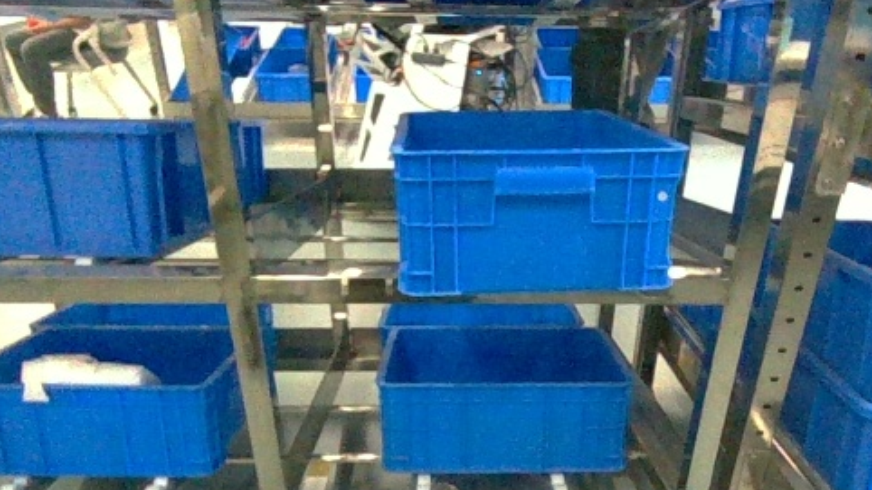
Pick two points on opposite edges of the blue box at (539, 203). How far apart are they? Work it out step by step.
Actual span ≈ 30.6 cm
Edge pixels: (398, 203), (673, 203)
Apparent span = 673 - 398 = 275 px
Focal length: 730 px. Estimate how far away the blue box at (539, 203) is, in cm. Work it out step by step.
Depth = focal length · actual span / apparent span = 730 · 30.6 / 275 = 81.2 cm
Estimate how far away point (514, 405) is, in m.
1.189
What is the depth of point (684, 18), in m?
1.397
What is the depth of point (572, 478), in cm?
127.2
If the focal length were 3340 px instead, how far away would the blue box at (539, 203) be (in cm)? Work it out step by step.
Depth = focal length · actual span / apparent span = 3340 · 30.6 / 275 = 371.7 cm
